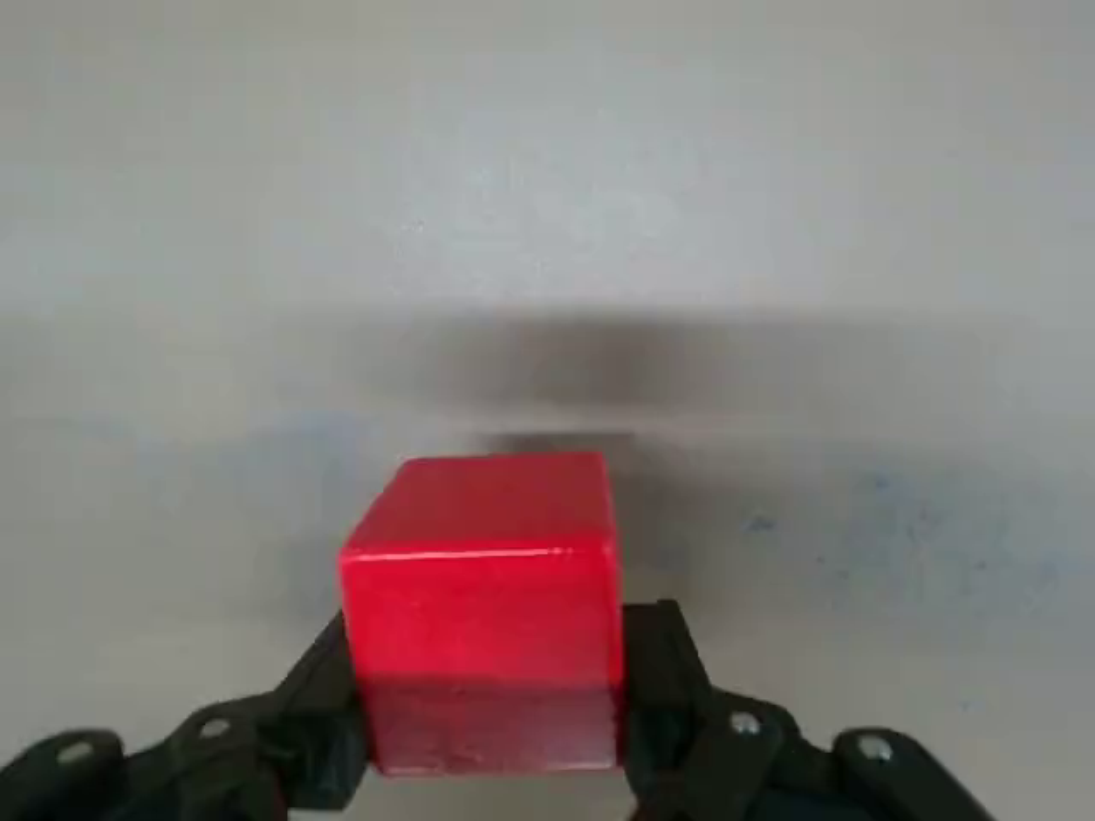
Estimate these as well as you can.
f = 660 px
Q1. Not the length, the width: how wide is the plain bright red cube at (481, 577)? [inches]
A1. Roughly 1.8 in.

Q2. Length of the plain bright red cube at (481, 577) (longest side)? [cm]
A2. Roughly 6.6 cm.

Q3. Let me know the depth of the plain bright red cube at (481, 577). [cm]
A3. Roughly 10.9 cm.

